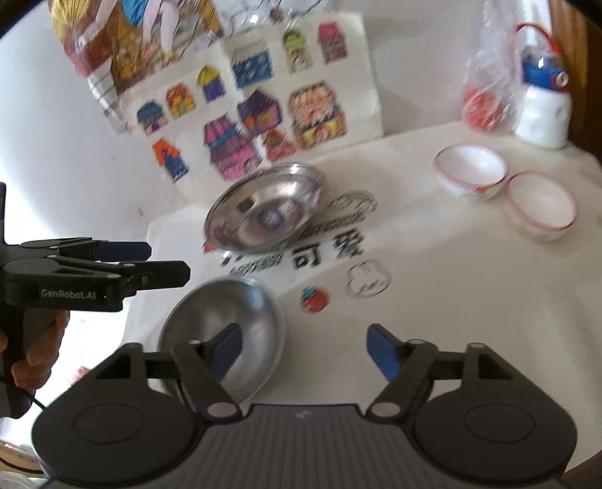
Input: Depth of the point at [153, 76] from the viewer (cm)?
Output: Approximately 28.9 centimeters.
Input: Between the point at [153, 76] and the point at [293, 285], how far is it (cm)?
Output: Approximately 35.3 centimeters.
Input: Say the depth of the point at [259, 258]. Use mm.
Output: Approximately 325 millimeters.
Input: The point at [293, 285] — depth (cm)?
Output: Approximately 28.6 centimeters.
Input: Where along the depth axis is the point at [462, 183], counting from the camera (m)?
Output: Approximately 0.252 meters.
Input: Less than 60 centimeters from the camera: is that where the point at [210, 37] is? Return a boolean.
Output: True
